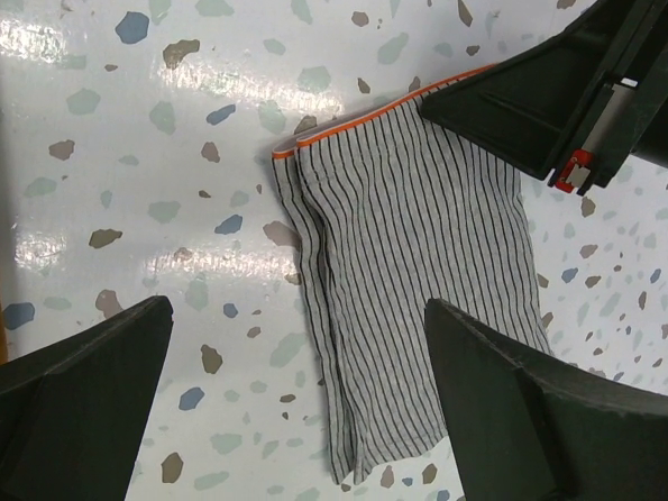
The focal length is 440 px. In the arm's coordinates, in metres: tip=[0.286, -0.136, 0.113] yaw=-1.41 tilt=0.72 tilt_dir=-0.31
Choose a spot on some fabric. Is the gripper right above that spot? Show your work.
Fabric: at (408, 217)
Going straight down, the gripper lands at: (234, 243)
Gap right in the image ≈ 0.105 m
Gap up in the image ≈ 0.010 m
Image right, in the arm's axes = (cos(yaw), sin(yaw)) = (cos(-1.41), sin(-1.41)) = (0.160, -0.987)
Image up, in the arm's axes = (-sin(yaw), cos(yaw)) = (0.987, 0.160)
Move = gap right × image right + gap up × image up = 0.105 × (0.160, -0.987) + 0.010 × (0.987, 0.160) = (0.027, -0.102) m
Target = tip + move = (0.286, -0.136) + (0.027, -0.102) = (0.313, -0.238) m
Distance to move = √(0.027² + (-0.102)²) = 0.106 m
Lined up (within 0.02 m)? 0.106 ≥ 0.02, so no
